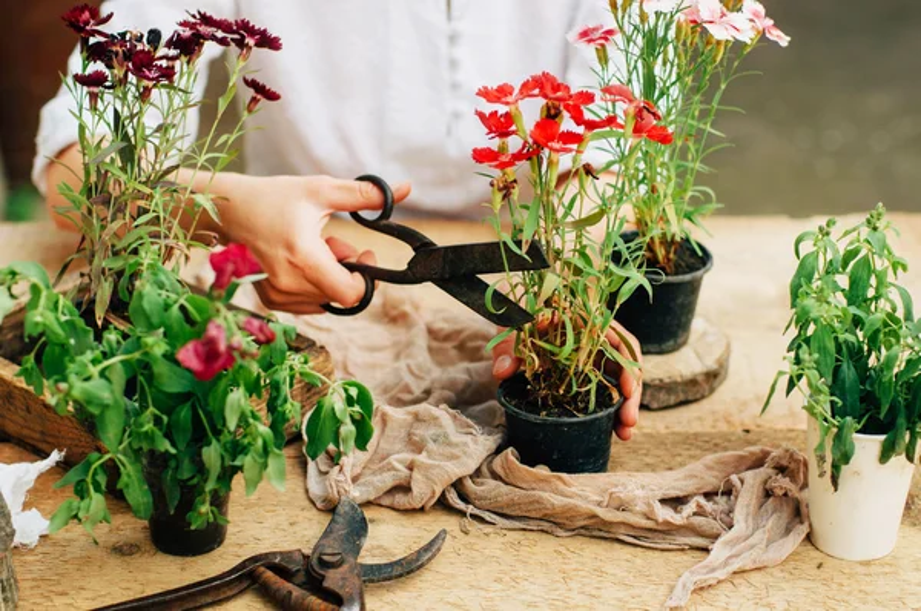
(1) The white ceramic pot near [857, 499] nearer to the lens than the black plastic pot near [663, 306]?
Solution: yes
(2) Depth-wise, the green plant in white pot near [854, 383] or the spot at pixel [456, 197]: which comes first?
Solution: the green plant in white pot near [854, 383]
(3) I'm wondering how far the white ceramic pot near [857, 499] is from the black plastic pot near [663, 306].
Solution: 0.31 metres
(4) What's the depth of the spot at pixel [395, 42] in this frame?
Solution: 1.77 metres
